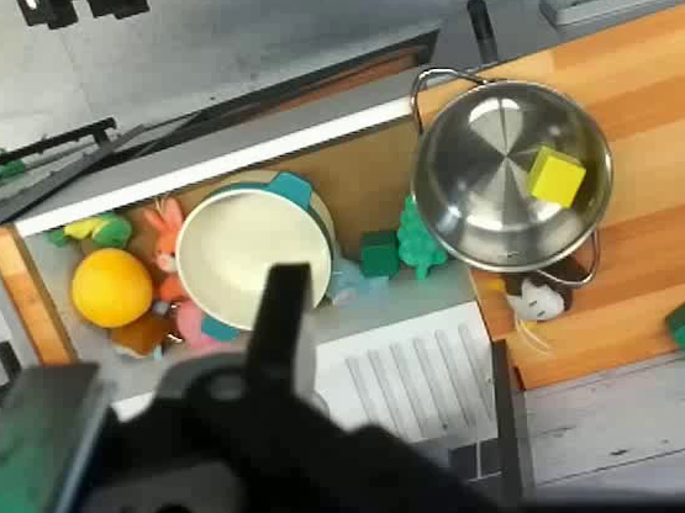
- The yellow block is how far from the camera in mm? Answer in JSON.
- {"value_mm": 620}
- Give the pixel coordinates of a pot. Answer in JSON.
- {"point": [486, 188]}
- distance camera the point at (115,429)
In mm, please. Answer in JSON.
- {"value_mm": 115}
